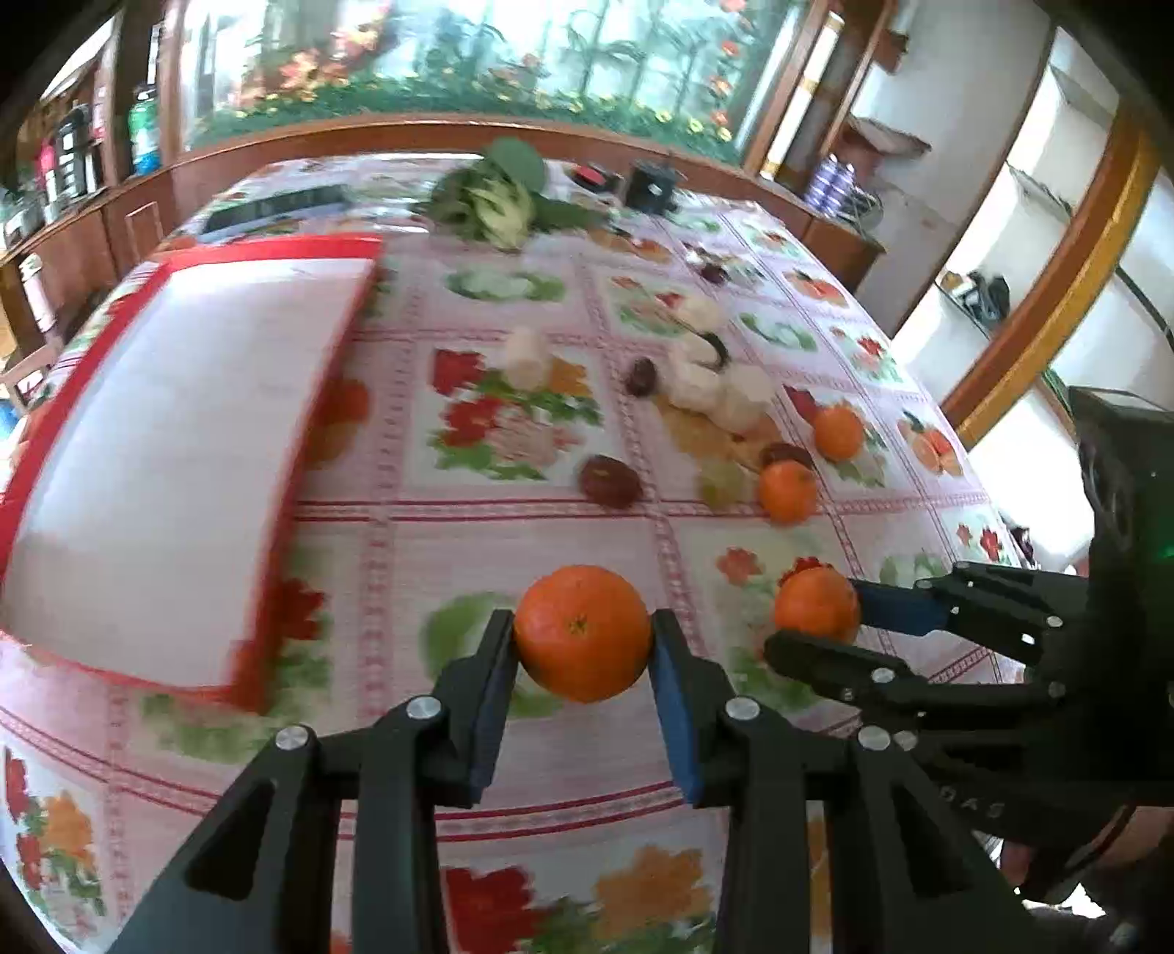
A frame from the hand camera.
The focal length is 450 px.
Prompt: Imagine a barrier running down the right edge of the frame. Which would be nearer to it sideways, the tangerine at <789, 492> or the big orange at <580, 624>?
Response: the tangerine

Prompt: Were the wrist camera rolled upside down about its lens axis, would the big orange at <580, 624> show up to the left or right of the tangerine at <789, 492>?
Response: right

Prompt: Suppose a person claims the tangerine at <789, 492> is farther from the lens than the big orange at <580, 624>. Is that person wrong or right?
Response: right

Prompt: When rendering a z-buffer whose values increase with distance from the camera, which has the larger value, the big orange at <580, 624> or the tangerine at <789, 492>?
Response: the tangerine

